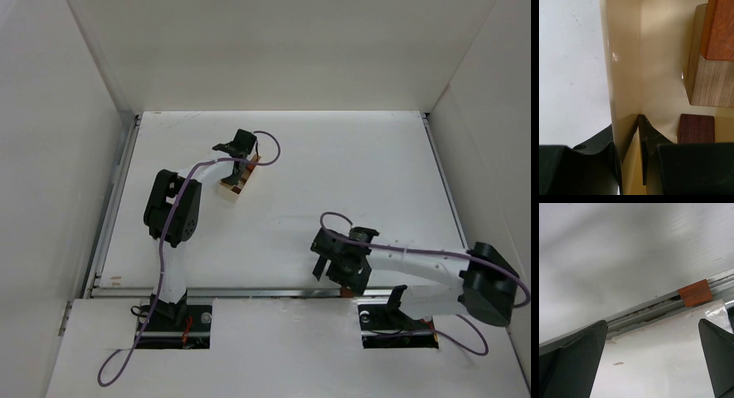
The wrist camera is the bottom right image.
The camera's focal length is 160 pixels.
> Lateral shift needed to align the end effector with the reddish-orange block @ x=695, y=293?
right: 4.3 centimetres
> What forward advance puts the fingertips level with the reddish-orange block @ x=695, y=293?
3.1 centimetres
